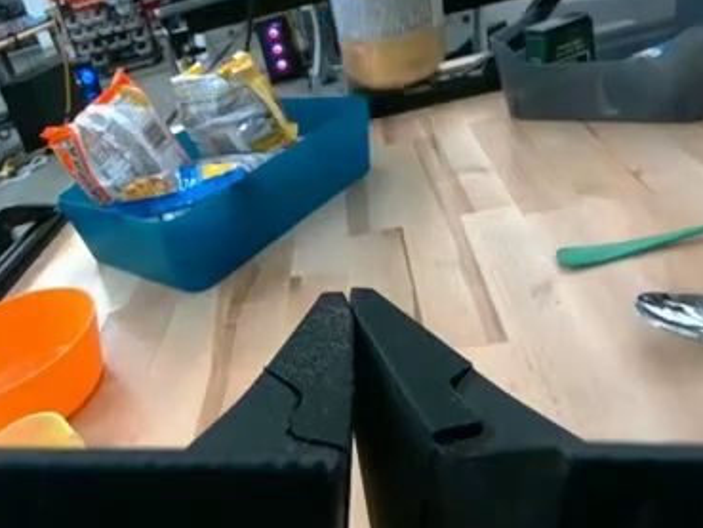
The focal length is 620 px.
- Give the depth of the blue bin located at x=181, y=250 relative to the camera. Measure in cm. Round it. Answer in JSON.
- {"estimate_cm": 46}
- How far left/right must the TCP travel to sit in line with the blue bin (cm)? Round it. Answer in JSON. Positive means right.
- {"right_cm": -9}
